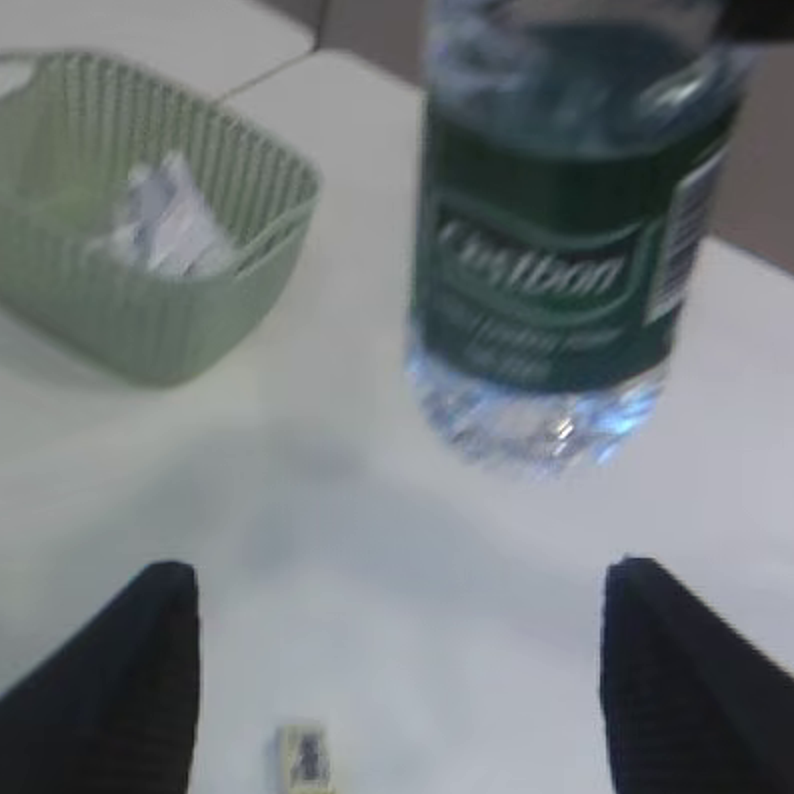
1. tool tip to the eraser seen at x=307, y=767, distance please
333 mm
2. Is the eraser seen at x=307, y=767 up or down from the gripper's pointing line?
down
